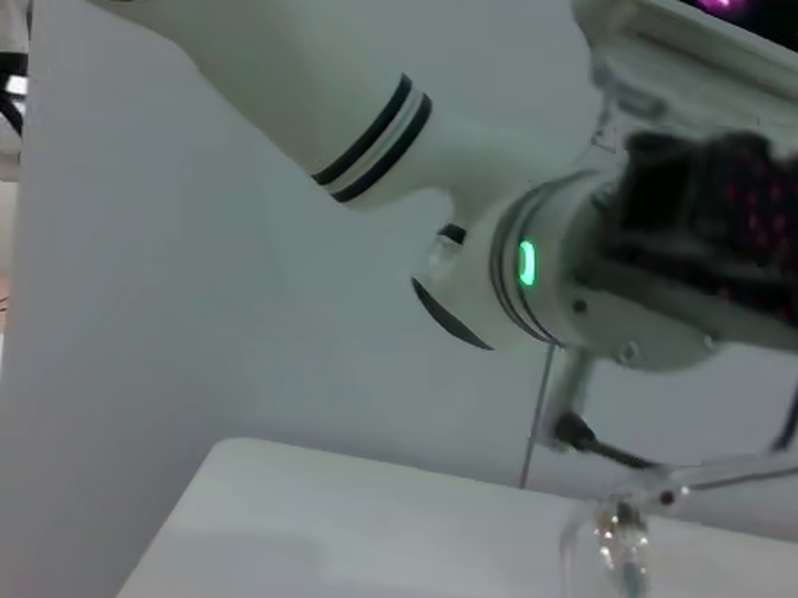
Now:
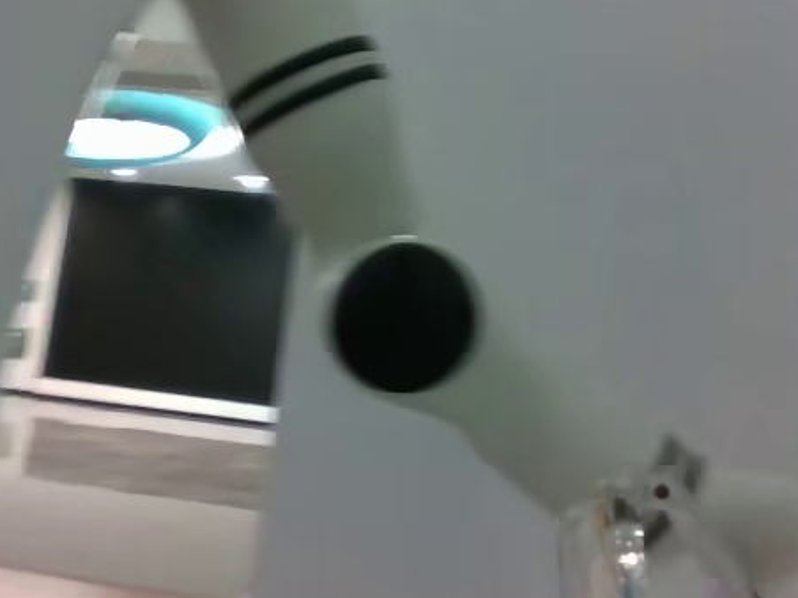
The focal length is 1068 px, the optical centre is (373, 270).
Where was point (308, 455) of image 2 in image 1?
[68, 93]
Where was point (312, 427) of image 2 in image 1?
[71, 63]
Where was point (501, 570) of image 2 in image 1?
[269, 211]
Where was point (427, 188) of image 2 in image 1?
out of view
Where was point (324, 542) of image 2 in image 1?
[88, 183]
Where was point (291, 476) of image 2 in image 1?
[50, 115]
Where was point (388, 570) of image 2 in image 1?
[155, 211]
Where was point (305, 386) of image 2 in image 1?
[62, 18]
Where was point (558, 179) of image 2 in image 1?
out of view
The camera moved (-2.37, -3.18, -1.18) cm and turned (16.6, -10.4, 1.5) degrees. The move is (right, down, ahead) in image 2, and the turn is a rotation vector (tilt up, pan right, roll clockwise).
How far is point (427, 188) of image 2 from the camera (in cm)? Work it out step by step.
In image 1: out of view, so can't triangulate
Depth: about 76.5 cm
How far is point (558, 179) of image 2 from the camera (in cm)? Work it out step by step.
In image 1: out of view, so can't triangulate
Depth: about 74.3 cm
